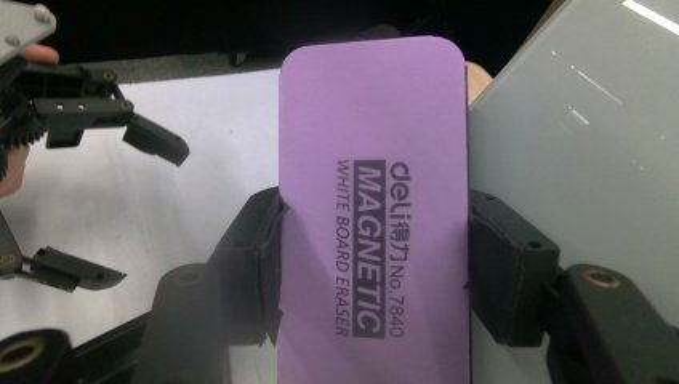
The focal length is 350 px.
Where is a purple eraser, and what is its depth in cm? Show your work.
Position in the image: (375, 300)
Opposite edges: (289, 210), (466, 210)
Span in the image = 466 − 289 = 177 px
Real span ≈ 4.2 cm
Distance from the camera = focal length × real span / span in the image = 350 × 4.2 / 177 = 8.3 cm
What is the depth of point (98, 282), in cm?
17.3
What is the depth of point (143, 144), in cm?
23.2
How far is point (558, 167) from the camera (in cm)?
8.8
